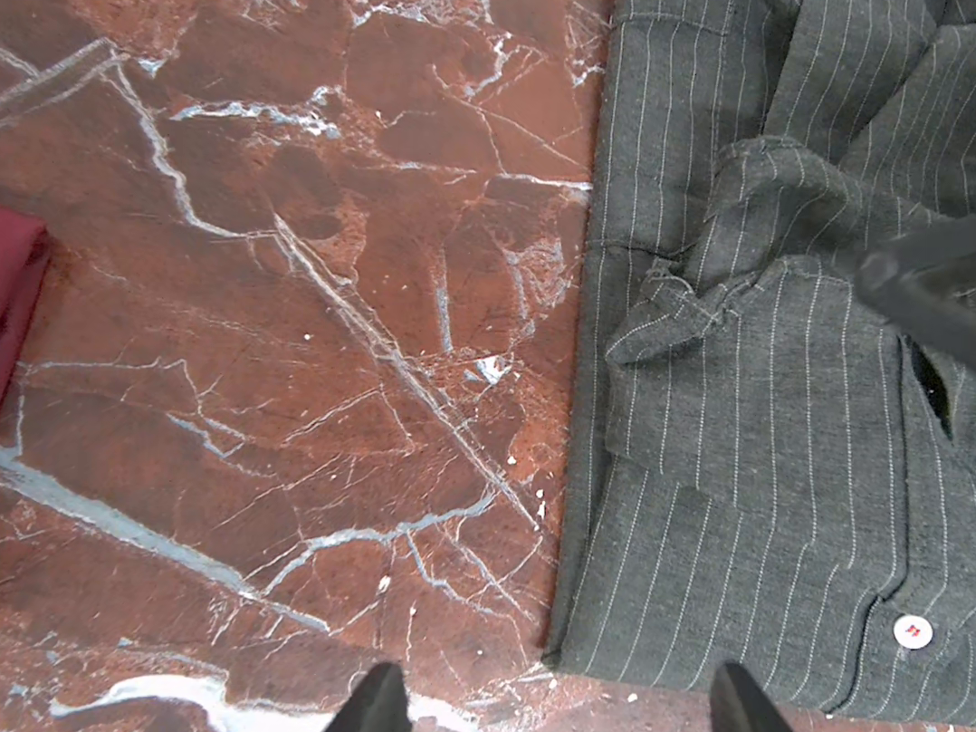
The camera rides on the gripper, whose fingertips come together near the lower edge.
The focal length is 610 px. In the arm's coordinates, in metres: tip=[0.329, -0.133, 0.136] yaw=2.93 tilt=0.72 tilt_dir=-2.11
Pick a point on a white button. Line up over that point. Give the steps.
White button: pixel (911, 625)
Spot straight below the gripper: (456, 590)
Offset right in the picture ≈ 0.150 m
Offset up in the picture ≈ -0.012 m
Picture right, in the arm's axes = (cos(yaw), sin(yaw)) = (cos(2.93), sin(2.93)) = (-0.978, 0.210)
Picture up, in the arm's axes = (-sin(yaw), cos(yaw)) = (-0.210, -0.978)
Move = offset right × picture right + offset up × picture up = 0.150 × (-0.978, 0.210) + (-0.012) × (-0.210, -0.978) = (-0.144, 0.043) m
Target = tip + move = (0.329, -0.133) + (-0.144, 0.043) = (0.185, -0.090) m
Length of the move = √((-0.144)² + 0.043²) = 0.150 m
Lined up to begin with (within 0.02 m)? 0.150 ≥ 0.02, so no
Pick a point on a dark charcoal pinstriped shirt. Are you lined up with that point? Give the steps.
Dark charcoal pinstriped shirt: pixel (856, 67)
Spot straight below the gripper: (456, 590)
Offset right in the picture ≈ 0.165 m
Offset up in the picture ≈ 0.200 m
Picture right, in the arm's axes = (cos(yaw), sin(yaw)) = (cos(2.93), sin(2.93)) = (-0.978, 0.210)
Picture up, in the arm's axes = (-sin(yaw), cos(yaw)) = (-0.210, -0.978)
Move = offset right × picture right + offset up × picture up = 0.165 × (-0.978, 0.210) + 0.200 × (-0.210, -0.978) = (-0.203, -0.161) m
Target = tip + move = (0.329, -0.133) + (-0.203, -0.161) = (0.126, -0.294) m
Length of the move = √((-0.203)² + (-0.161)²) = 0.259 m
Lined up (within 0.02 m)? 0.259 ≥ 0.02, so no
